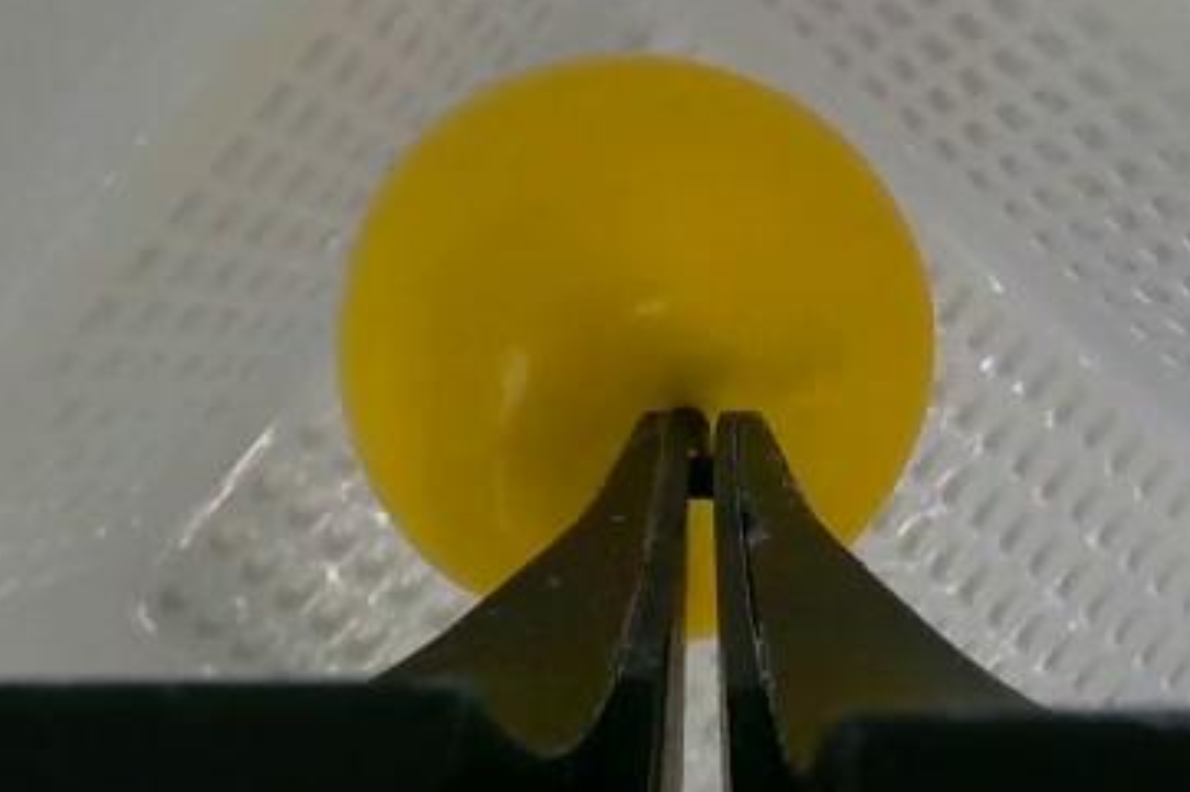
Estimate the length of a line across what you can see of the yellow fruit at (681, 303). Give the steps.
True size ≈ 7.4 cm
Edge pixels: (343, 353), (922, 269)
Apparent size = √((922 − 343)² + (353 − 269)²) = 585 px
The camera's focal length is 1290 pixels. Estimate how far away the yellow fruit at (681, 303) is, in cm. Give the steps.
Depth = focal length × true size / apparent size = 1290 × 7.4 / 585 = 16.3 cm
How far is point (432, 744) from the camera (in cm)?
3.4
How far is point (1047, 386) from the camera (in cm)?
30.2
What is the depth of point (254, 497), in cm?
27.7
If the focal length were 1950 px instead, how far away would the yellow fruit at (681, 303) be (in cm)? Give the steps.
Depth = focal length × true size / apparent size = 1950 × 7.4 / 585 = 24.7 cm
